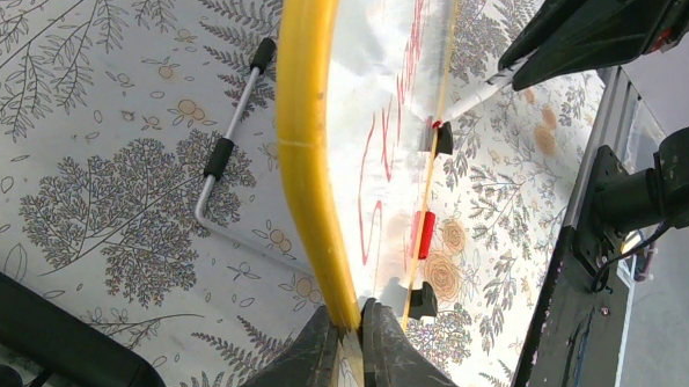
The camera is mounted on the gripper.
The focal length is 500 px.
Operator: How far apart sideways are the gripper tips and the marker @ (499, 80), and in what direction?
a: right 0.088 m
b: left 0.088 m
Robot: a
Operator: What advance is still needed to bring the fingertips level with the marker @ (499, 80)?
a: 0.110 m
b: 0.206 m
Robot: b
